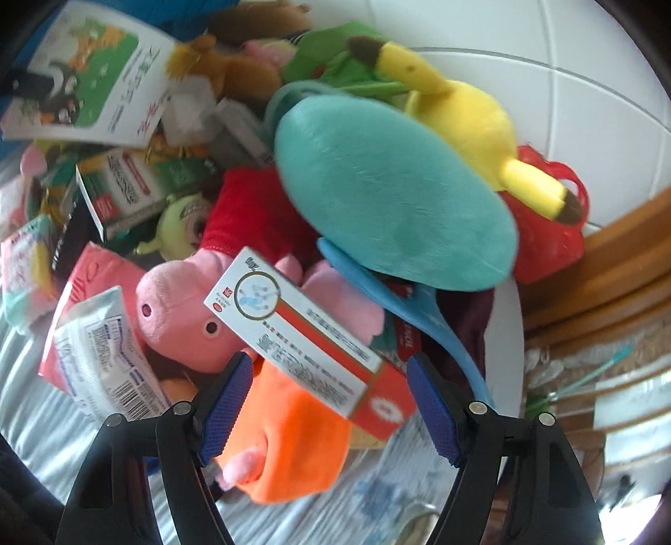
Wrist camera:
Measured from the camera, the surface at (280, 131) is 0.125 m away.
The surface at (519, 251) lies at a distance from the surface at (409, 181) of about 0.567 m.
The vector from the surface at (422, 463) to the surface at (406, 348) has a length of 0.179 m.
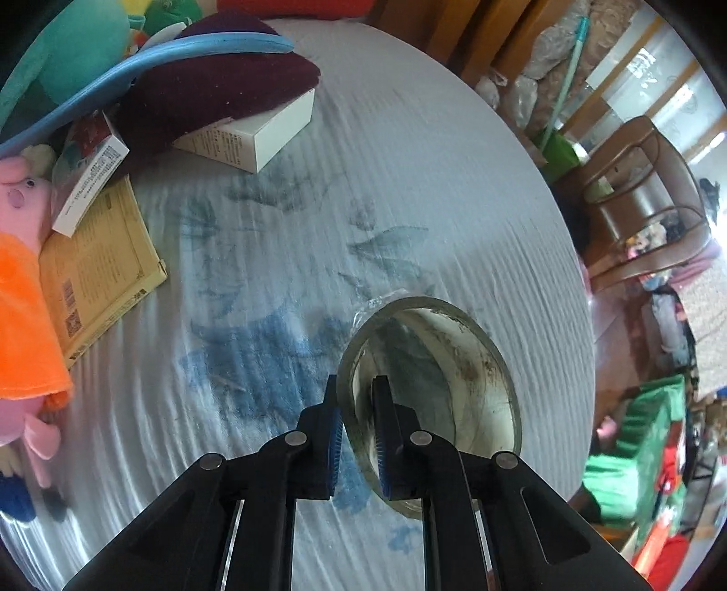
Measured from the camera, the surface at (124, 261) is 0.118 m away.
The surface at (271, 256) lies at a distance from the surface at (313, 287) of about 0.031 m.
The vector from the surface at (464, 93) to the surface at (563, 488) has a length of 0.458 m.
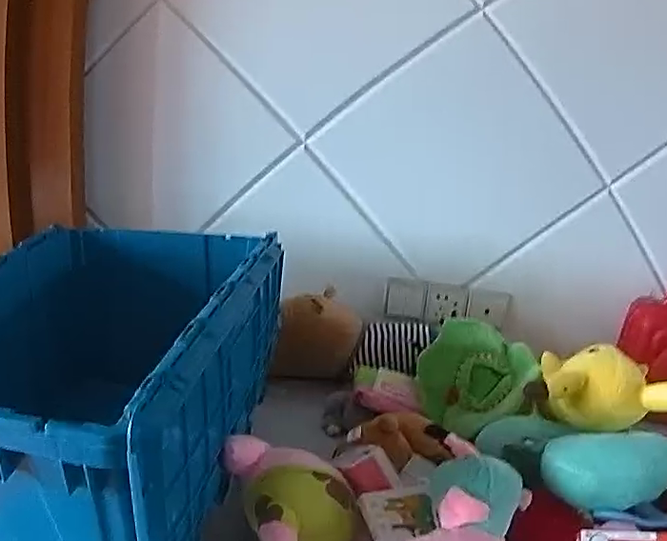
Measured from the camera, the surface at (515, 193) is 1.106 m away.
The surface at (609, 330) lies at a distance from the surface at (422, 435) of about 0.598 m.
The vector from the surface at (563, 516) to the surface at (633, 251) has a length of 0.678 m.
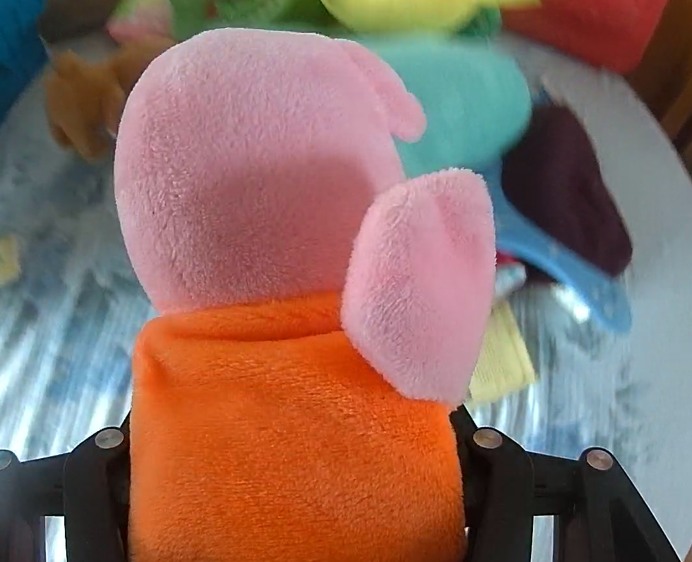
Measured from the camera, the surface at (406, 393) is 0.078 m away.
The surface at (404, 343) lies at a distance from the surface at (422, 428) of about 0.017 m.
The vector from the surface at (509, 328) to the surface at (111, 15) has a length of 0.733 m.
